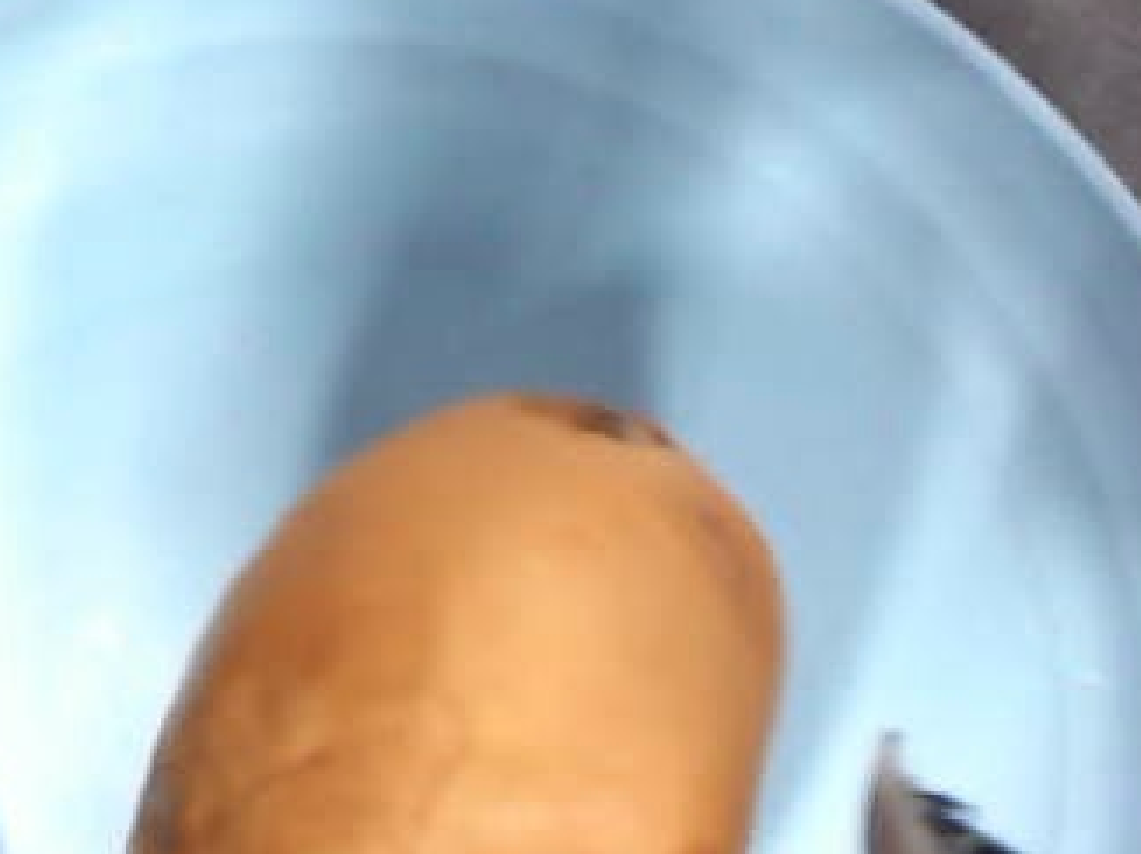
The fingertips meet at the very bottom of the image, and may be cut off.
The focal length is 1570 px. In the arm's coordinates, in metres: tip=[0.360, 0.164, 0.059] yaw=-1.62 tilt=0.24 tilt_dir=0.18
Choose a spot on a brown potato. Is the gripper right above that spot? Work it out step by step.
Brown potato: at (435, 852)
Where the gripper would land: (436, 820)
Offset right in the picture ≈ 0.001 m
Offset up in the picture ≈ 0.001 m
Picture right, in the arm's axes = (cos(yaw), sin(yaw)) = (cos(-1.62), sin(-1.62)) = (-0.049, -0.999)
Picture up, in the arm's axes = (-sin(yaw), cos(yaw)) = (0.999, -0.049)
Move = offset right · picture right + offset up · picture up = 0.001 · (-0.049, -0.999) + 0.001 · (0.999, -0.049) = (0.001, -0.001) m
Target = tip + move = (0.360, 0.164) + (0.001, -0.001) = (0.361, 0.163) m
Distance to move = √(0.001² + (-0.001)²) = 0.001 m
Lined up (within 0.02 m)? 0.001 < 0.02, so yes
